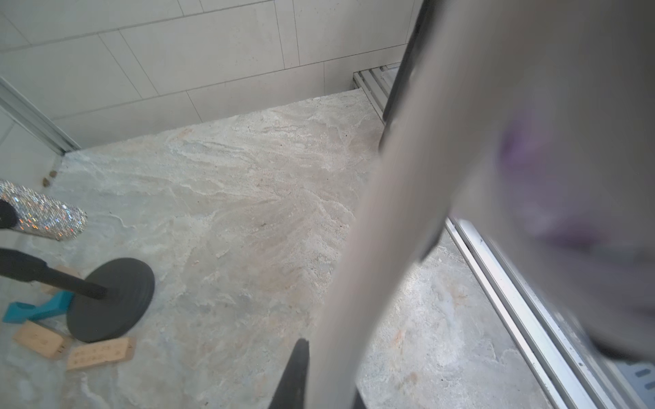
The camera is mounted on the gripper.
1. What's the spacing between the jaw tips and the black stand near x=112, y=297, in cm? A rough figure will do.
38 cm
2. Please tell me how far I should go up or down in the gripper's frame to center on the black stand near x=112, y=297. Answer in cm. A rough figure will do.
down: 16 cm
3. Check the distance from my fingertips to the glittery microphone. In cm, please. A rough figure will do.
31 cm
